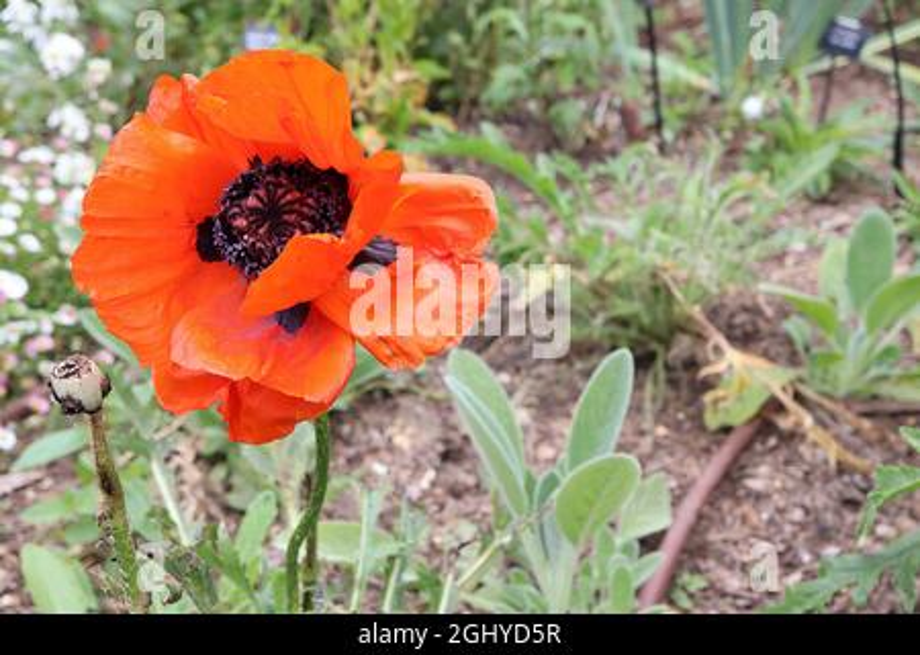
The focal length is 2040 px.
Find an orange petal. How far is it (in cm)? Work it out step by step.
Position in the image: (146, 230)
Endpoints: (123, 338), (164, 127)
Span in the image = sqrt((164 - 123)^2 + (338 - 127)^2) = 215 px
Actual span ≈ 6.5 cm
Distance = focal length * actual span / span in the image = 2040 * 6.5 / 215 = 61.7 cm
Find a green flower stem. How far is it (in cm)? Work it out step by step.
Position in the image: (309, 527)
Endpoints: (295, 610), (326, 416)
Span in the image = sqrt((326 - 295)^2 + (610 - 416)^2) = 196 px
Actual span ≈ 6.3 cm
Distance = focal length * actual span / span in the image = 2040 * 6.3 / 196 = 65.6 cm
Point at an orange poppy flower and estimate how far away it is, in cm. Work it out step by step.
Position in the image: (272, 244)
Endpoints: (84, 203), (489, 289)
Span in the image = sqrt((489 - 84)^2 + (289 - 203)^2) = 414 px
Actual span ≈ 12.4 cm
Distance = focal length * actual span / span in the image = 2040 * 12.4 / 414 = 61.1 cm
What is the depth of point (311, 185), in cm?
61.8
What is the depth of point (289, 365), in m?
0.601
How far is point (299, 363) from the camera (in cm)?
60.2
